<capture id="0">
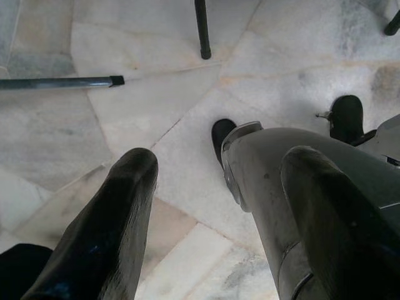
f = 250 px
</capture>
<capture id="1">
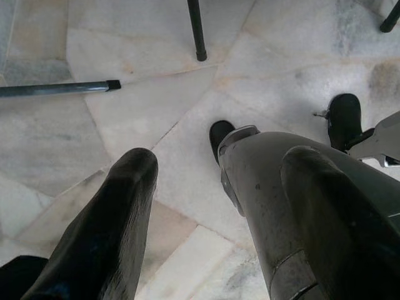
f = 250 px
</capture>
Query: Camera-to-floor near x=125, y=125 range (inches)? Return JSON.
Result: {"result_in": 23.3}
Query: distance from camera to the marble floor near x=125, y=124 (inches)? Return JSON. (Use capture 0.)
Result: {"result_in": 23.4}
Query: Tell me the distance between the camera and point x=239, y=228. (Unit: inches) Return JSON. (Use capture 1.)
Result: {"result_in": 24.3}
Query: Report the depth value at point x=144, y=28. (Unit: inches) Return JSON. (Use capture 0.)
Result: {"result_in": 22.0}
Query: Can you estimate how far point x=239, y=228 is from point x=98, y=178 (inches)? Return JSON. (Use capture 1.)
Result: {"result_in": 14.5}
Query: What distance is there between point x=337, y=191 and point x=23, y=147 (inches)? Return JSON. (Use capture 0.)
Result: {"result_in": 28.2}
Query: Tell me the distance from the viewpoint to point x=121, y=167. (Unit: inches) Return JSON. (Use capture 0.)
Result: {"result_in": 3.1}
